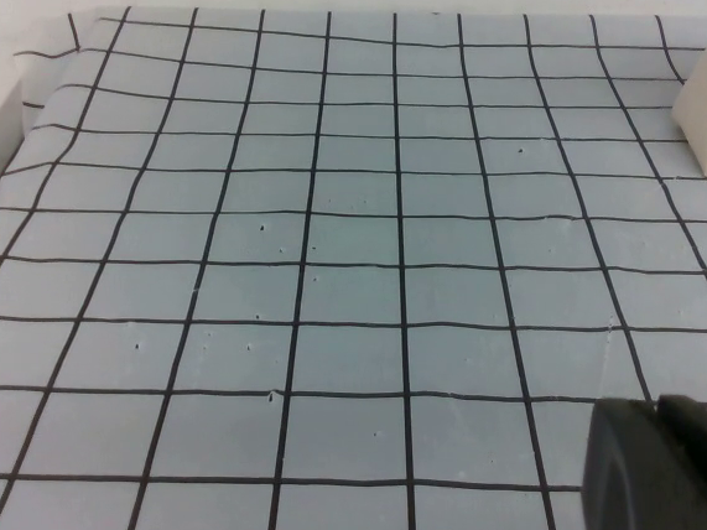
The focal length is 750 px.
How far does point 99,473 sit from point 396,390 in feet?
0.389

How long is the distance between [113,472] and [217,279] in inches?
4.28

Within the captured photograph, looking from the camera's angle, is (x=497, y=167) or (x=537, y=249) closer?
(x=537, y=249)

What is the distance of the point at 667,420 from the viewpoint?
0.101 meters

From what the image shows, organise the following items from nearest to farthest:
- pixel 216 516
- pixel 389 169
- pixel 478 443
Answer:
pixel 216 516, pixel 478 443, pixel 389 169

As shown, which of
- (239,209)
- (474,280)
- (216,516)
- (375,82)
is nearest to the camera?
(216,516)

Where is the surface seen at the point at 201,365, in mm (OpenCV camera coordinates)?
(-65, 43, 318)

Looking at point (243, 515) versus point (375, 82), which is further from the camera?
point (375, 82)

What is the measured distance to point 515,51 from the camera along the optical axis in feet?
1.774

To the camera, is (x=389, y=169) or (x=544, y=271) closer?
(x=544, y=271)

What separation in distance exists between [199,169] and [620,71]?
29.9 cm

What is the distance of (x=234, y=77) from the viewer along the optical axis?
20.08 inches

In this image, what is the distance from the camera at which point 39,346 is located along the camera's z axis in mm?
325

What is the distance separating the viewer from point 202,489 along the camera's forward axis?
10.82 inches

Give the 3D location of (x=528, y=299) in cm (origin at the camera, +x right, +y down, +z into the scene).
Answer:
(8.2, 1.6, 35.0)

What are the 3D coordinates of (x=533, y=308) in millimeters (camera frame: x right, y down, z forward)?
(83, 20, 345)

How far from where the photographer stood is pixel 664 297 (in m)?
0.351

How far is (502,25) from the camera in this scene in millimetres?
563

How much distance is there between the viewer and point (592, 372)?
0.317m

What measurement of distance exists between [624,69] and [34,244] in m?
0.396

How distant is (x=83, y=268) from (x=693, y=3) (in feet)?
1.583

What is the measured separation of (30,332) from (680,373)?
28.0 centimetres

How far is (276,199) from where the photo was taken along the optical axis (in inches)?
16.01
